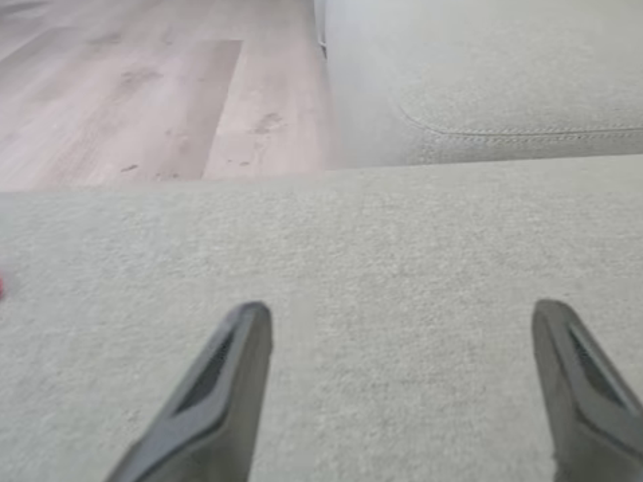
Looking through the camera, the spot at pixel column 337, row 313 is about 24 cm away.
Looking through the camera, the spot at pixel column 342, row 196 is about 34 cm away.
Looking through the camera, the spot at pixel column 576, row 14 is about 73 cm away.
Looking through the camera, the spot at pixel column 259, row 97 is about 171 cm away.
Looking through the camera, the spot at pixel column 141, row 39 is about 232 cm away.
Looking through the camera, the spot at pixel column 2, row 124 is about 162 cm away.
